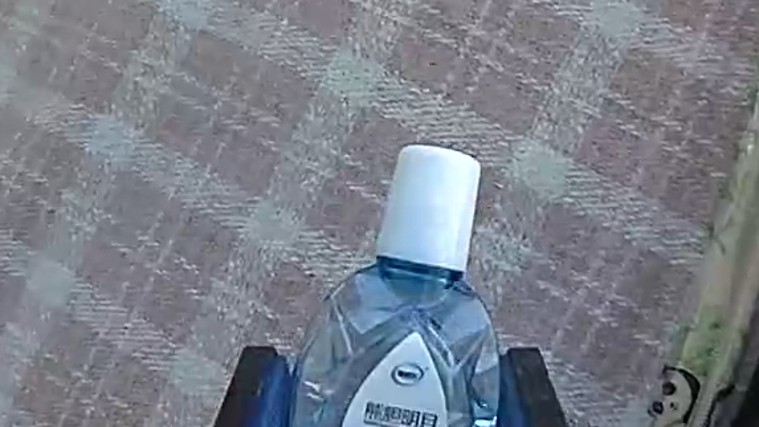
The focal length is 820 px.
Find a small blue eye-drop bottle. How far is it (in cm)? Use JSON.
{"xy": [398, 365], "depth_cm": 11.0}
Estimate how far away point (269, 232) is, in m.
0.186
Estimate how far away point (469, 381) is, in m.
0.112
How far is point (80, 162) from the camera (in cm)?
19.8
